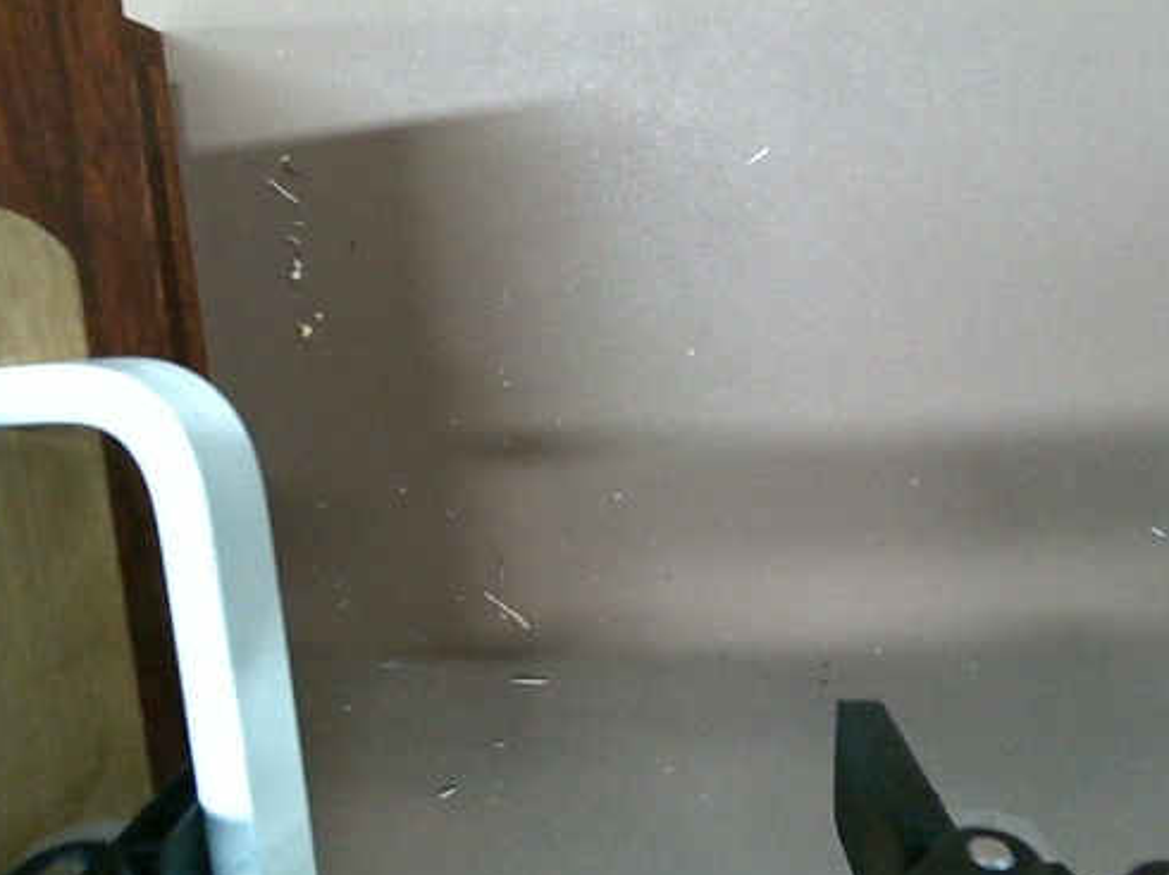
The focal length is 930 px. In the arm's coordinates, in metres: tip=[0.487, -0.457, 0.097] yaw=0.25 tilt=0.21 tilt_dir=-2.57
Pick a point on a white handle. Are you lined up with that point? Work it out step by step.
White handle: pixel (184, 435)
Going straight down, the gripper lands at: (660, 545)
Offset right in the image ≈ -0.031 m
Offset up in the image ≈ 0.065 m
Image right, in the arm's axes = (cos(yaw), sin(yaw)) = (cos(0.25), sin(0.25)) = (0.969, 0.247)
Image up, in the arm's axes = (-sin(yaw), cos(yaw)) = (-0.247, 0.969)
Move = offset right · image right + offset up · image up = -0.031 · (0.969, 0.247) + 0.065 · (-0.247, 0.969) = (-0.046, 0.055) m
Goal = tip + move = (0.487, -0.457) + (-0.046, 0.055) = (0.441, -0.402) m
Distance to move = √((-0.046)² + 0.055²) = 0.072 m
Lined up (within 0.02 m)? 0.072 ≥ 0.02, so no
